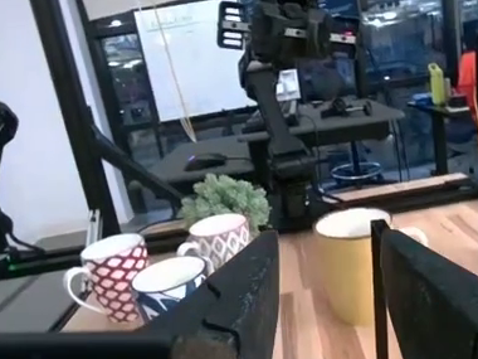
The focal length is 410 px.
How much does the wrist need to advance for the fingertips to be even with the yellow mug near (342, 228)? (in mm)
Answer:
Roughly 342 mm.
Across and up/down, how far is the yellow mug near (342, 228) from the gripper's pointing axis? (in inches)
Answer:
The in-plane displacement from the gripper axis to the yellow mug near (342, 228) amounts to 1.8 in right and 6.9 in down.
